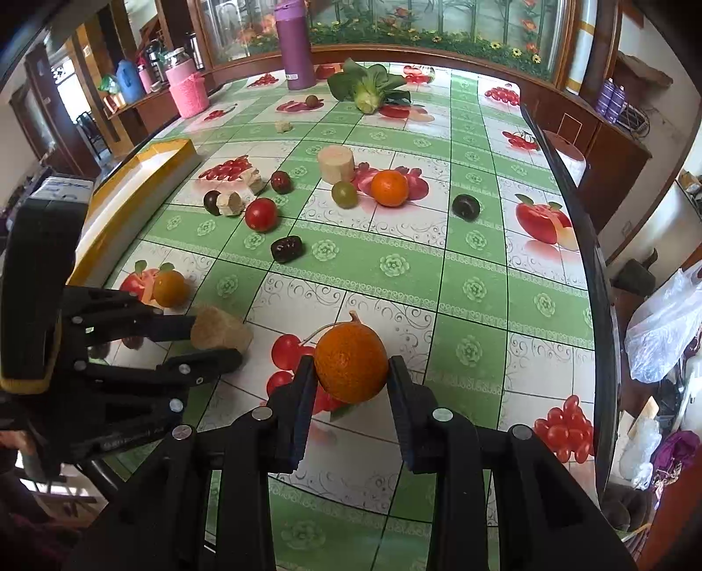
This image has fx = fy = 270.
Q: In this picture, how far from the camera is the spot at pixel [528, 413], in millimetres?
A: around 143 millimetres
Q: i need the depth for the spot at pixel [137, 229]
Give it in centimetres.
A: around 24.9 centimetres
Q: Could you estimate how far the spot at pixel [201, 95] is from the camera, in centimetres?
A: around 42.7 centimetres
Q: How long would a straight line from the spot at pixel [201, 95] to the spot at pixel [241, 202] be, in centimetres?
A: around 46.4 centimetres
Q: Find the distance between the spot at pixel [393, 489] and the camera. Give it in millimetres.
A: around 127 millimetres
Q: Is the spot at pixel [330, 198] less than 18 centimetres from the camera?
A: nope
